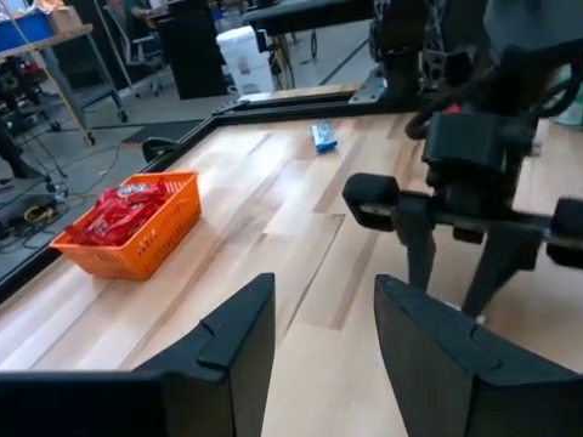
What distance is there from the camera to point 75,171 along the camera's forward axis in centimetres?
369.7

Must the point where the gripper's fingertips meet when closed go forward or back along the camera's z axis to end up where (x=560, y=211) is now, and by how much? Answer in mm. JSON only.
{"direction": "forward", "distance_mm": 132}

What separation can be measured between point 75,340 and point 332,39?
16.953 feet

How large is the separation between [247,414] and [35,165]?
4.43 metres

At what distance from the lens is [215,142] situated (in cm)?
73.1

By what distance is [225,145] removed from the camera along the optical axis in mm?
707

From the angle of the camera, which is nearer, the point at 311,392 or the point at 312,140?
the point at 311,392

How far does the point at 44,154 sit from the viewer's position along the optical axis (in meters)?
4.00

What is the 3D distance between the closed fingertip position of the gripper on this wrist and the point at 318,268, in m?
0.27

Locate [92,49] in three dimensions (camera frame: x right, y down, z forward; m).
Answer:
(-2.156, -1.839, 4.246)

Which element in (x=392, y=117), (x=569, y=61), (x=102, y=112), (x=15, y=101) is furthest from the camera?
(x=102, y=112)

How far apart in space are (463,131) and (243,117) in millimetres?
588

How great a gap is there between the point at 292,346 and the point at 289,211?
0.20m

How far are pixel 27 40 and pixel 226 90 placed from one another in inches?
78.35

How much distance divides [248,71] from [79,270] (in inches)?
152.89

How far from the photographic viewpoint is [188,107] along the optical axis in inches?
180.14

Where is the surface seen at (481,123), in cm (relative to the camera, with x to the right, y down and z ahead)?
(11.6, -5.8, 24.0)

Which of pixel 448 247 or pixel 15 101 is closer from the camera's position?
pixel 448 247

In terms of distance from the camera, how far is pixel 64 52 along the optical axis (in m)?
4.21

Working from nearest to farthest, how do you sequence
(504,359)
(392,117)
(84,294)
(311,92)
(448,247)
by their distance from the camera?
1. (504,359)
2. (448,247)
3. (84,294)
4. (392,117)
5. (311,92)

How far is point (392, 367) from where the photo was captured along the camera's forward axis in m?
0.09

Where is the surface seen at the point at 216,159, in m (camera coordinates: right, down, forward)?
(-0.125, -0.099, 0.661)

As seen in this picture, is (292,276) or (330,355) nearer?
(330,355)

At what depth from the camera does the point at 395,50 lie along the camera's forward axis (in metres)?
0.58

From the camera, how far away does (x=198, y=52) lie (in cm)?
445.4

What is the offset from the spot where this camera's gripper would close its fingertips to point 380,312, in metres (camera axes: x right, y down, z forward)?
(0.013, 0.003, -0.011)

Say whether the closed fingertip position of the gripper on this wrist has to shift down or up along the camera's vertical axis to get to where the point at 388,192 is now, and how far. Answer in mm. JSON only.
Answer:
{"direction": "up", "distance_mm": 40}
